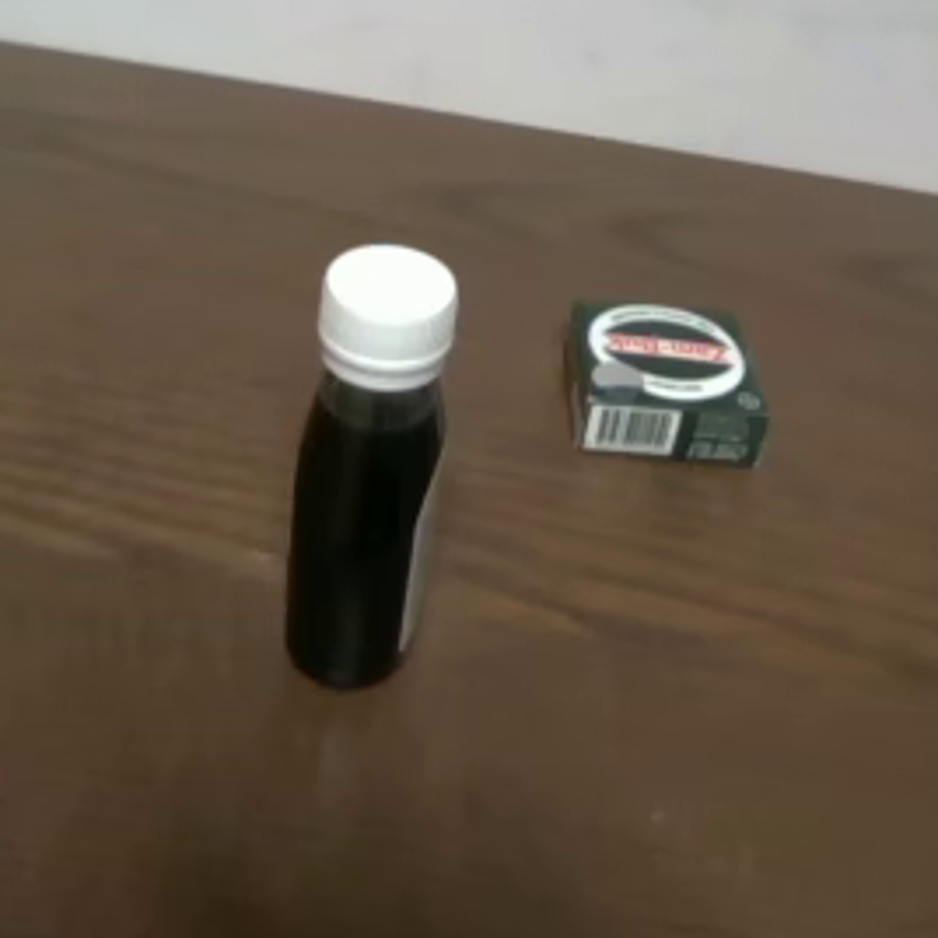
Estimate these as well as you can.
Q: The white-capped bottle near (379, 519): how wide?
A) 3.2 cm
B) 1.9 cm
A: A
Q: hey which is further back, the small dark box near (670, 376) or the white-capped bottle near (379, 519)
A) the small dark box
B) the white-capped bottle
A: A
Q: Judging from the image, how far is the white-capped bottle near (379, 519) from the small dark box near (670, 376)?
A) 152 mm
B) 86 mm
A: A
